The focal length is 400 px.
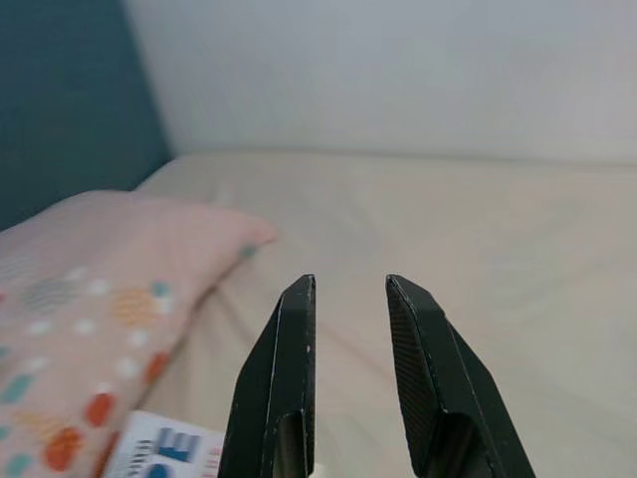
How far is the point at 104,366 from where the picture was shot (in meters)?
0.429

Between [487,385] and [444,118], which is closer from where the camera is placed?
[487,385]

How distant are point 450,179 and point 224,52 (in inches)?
22.03

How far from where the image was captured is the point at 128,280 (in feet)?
1.677

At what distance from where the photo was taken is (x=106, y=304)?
0.476 m

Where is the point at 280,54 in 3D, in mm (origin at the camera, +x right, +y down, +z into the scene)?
(-81, -386, 870)

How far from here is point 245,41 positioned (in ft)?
2.853

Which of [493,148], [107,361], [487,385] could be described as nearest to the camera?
[487,385]

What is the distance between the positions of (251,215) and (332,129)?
13.28 inches

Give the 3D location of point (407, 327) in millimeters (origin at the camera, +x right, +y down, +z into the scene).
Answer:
(19, 20, 87)

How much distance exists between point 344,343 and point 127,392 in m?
0.258

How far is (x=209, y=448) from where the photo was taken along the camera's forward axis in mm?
405

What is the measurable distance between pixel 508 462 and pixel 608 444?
1.531ft

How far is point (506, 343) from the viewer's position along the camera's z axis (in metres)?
0.513

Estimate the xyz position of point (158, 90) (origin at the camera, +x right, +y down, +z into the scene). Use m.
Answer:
(-0.382, -0.346, 0.974)

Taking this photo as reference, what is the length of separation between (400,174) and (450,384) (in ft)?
2.678

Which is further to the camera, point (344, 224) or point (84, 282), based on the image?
point (344, 224)

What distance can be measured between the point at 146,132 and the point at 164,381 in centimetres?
63.8

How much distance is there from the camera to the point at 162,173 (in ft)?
3.140

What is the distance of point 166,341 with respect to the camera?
499 mm

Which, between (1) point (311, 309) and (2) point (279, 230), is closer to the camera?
(1) point (311, 309)

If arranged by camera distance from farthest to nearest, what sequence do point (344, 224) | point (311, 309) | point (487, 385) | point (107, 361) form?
1. point (344, 224)
2. point (107, 361)
3. point (311, 309)
4. point (487, 385)

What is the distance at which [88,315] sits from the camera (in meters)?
0.458
